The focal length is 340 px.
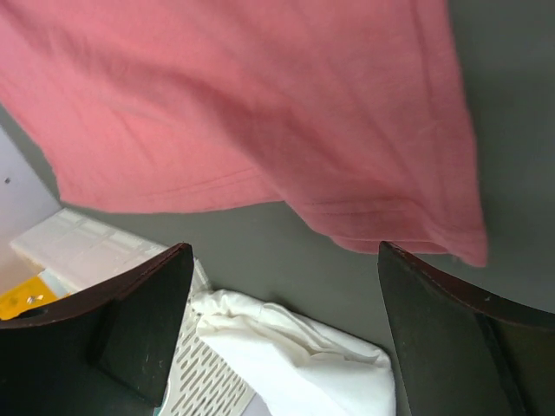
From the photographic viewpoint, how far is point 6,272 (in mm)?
508

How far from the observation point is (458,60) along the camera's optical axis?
12.3 centimetres

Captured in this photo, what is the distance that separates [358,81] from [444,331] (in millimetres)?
103

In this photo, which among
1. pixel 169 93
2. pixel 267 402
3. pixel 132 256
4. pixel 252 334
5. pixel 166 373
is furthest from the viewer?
pixel 267 402

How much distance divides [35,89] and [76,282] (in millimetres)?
203

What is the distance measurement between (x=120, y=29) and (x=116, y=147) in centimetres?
12.5

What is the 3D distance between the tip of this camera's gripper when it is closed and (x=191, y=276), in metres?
0.043

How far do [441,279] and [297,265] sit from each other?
0.539 ft

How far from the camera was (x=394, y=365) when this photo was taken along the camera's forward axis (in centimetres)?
26.4

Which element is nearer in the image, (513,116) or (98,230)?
(513,116)

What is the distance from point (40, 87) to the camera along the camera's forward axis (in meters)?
0.325

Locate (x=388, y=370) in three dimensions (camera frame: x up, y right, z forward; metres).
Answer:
(-0.122, 0.080, 0.253)

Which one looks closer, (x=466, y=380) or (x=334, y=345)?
(x=466, y=380)

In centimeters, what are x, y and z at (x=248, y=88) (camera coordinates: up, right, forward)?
(6.3, -1.8, 17.9)

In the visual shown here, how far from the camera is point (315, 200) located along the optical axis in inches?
6.85

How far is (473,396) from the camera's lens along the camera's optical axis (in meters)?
0.074

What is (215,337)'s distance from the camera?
0.344 m

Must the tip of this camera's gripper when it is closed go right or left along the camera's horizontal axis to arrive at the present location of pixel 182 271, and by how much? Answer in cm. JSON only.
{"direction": "left", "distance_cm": 4.1}

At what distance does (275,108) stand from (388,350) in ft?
0.652

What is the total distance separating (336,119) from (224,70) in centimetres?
6.9

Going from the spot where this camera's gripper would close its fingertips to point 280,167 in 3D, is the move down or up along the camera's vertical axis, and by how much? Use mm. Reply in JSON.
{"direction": "up", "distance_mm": 40}

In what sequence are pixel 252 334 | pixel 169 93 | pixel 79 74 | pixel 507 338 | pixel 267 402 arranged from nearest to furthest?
pixel 507 338 → pixel 169 93 → pixel 79 74 → pixel 252 334 → pixel 267 402

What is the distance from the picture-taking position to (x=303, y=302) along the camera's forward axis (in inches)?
11.22

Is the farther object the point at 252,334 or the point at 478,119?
the point at 252,334

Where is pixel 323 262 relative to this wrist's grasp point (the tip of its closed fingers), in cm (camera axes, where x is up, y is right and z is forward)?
(-1.8, 2.8, 8.8)

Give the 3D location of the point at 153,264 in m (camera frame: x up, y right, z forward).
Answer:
(-0.019, -0.044, 0.116)

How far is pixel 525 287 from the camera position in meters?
0.161
